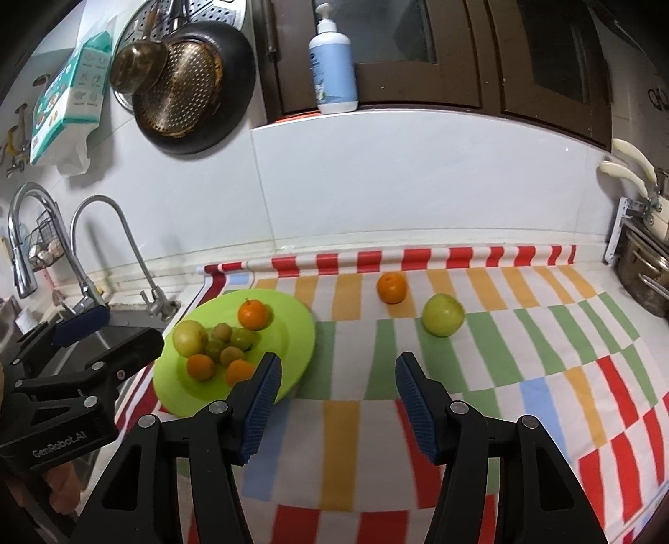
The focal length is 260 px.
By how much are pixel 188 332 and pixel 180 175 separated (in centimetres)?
27.0

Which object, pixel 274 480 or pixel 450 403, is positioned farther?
pixel 274 480

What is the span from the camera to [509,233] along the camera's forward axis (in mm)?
371

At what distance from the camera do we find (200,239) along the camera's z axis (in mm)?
422

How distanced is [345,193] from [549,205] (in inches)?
14.55

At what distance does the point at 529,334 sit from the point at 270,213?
415 millimetres

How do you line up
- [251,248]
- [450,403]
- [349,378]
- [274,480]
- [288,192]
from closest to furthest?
1. [450,403]
2. [274,480]
3. [349,378]
4. [288,192]
5. [251,248]

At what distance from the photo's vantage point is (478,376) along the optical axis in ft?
0.760

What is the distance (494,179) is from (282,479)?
468 millimetres

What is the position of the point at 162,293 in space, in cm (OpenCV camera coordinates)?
(-31.7, 1.0, 39.0)

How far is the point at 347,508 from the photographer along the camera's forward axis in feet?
0.485

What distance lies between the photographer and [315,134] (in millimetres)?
314

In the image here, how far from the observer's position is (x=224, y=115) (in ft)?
0.890

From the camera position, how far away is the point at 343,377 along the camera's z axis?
0.259m

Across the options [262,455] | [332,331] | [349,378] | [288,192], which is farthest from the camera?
[288,192]

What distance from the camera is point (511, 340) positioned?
0.849 ft

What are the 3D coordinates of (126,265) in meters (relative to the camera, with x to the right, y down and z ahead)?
(-0.508, -0.054, 0.465)

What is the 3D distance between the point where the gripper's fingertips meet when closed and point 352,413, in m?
0.125

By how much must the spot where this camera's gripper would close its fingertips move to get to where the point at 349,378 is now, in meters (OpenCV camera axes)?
(0.011, 0.058, 0.128)

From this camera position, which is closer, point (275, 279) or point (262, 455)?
point (262, 455)

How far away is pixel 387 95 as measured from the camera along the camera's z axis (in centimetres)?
32.2

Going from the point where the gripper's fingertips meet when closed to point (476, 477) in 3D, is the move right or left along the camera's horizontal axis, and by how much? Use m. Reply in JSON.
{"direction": "right", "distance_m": 0.033}

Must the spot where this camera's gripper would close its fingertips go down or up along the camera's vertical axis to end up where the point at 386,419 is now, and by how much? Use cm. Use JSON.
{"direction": "down", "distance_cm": 8.4}

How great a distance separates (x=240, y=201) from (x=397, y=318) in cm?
29.8

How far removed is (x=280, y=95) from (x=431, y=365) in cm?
45.2

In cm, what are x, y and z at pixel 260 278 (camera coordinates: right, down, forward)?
(-13.5, -1.7, 43.6)

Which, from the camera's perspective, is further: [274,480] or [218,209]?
[218,209]
